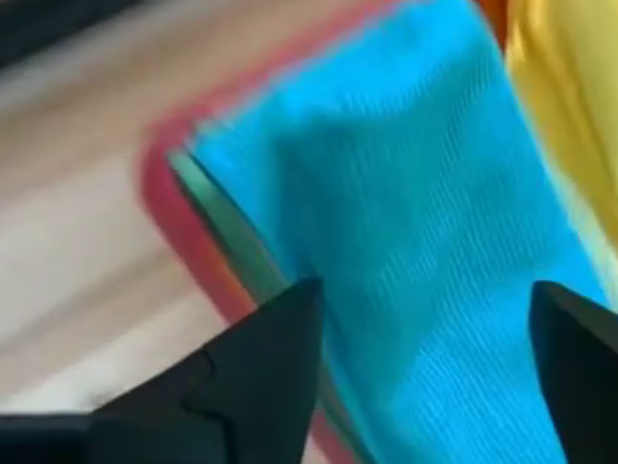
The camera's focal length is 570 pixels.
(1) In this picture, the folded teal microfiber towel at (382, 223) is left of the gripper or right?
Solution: Left
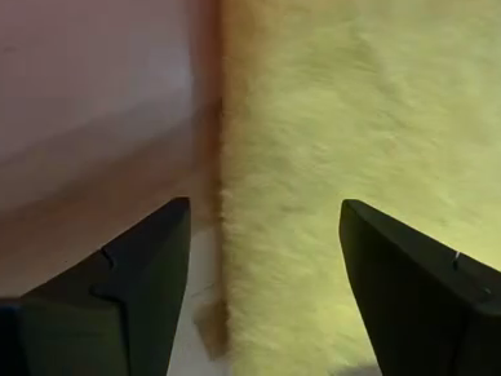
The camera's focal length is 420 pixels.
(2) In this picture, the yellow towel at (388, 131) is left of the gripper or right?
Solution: Right
